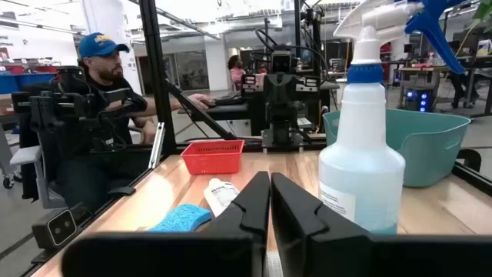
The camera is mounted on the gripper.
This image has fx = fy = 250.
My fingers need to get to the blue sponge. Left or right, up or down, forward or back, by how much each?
116 millimeters left; 216 millimeters down; 248 millimeters forward
